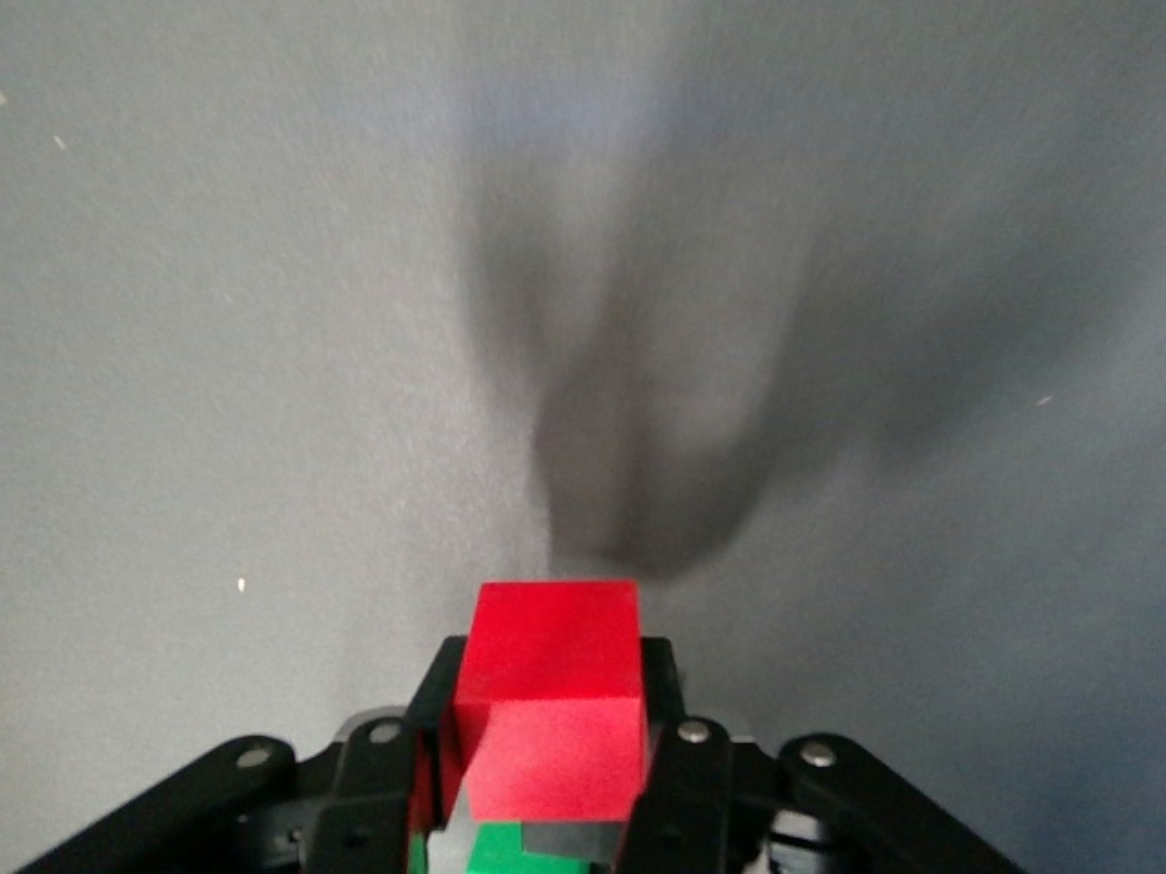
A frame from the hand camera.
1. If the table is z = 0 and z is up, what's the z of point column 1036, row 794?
Approximately 0 mm
